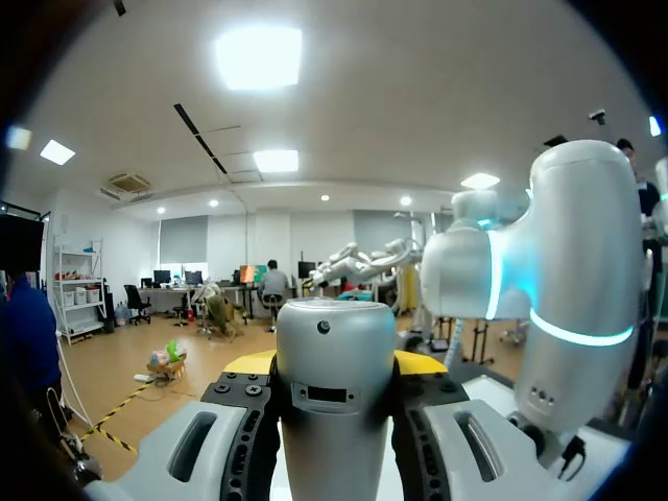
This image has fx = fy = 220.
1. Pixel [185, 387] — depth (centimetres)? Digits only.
145.5
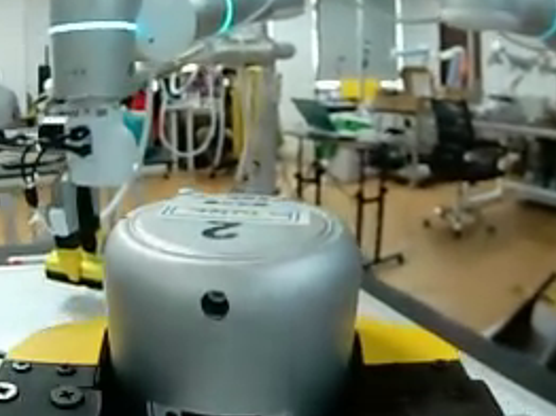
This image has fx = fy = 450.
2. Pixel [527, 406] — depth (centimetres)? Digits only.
33.9
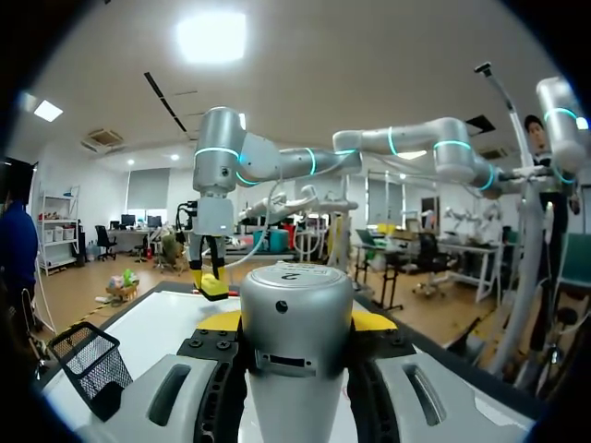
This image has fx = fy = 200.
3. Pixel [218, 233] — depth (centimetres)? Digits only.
36.1
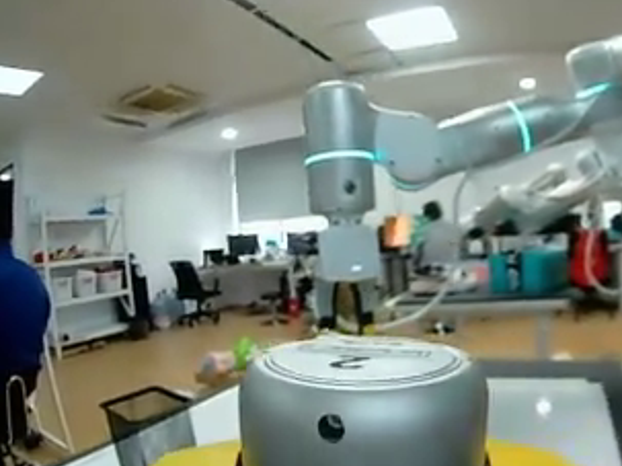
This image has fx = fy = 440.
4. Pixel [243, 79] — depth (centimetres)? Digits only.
409.0
